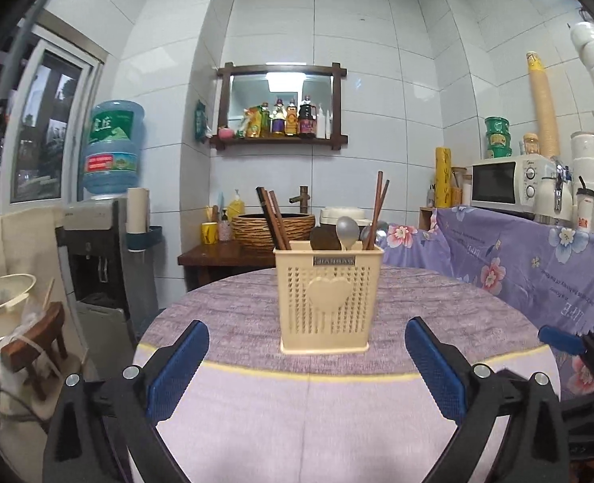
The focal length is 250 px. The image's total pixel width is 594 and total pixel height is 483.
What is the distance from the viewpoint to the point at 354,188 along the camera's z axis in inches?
53.99

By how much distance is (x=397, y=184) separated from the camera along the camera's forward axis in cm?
137.4

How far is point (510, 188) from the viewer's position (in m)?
0.72

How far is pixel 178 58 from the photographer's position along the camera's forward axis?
0.83 m

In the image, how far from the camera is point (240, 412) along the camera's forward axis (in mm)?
211

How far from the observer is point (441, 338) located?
33.5 cm

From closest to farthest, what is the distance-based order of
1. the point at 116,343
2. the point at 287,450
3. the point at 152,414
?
the point at 152,414 → the point at 287,450 → the point at 116,343

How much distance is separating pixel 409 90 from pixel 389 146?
18.11 inches

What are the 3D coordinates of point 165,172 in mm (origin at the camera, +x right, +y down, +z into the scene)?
(-573, -304, 927)

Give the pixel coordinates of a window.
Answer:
(46, 130)

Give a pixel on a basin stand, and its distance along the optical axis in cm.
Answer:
[222, 258], 93.4 cm

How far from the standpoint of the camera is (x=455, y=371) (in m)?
0.06

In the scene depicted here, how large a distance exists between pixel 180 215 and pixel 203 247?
0.685 ft

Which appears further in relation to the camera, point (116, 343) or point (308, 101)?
point (308, 101)

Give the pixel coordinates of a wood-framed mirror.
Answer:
(280,98)

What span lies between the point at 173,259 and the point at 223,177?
22.51 inches

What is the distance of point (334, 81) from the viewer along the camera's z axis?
122.4 centimetres

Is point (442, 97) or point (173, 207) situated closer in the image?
point (173, 207)

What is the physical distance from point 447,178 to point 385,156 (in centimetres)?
39.6

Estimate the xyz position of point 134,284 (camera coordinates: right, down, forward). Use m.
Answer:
(-0.656, 0.164, 0.820)
